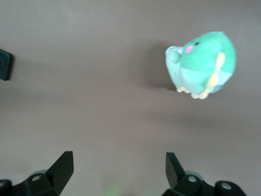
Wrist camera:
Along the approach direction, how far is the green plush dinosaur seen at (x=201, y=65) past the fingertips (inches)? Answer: About 5.6 inches.
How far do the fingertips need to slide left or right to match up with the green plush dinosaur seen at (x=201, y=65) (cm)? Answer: Right by 14.4 centimeters.
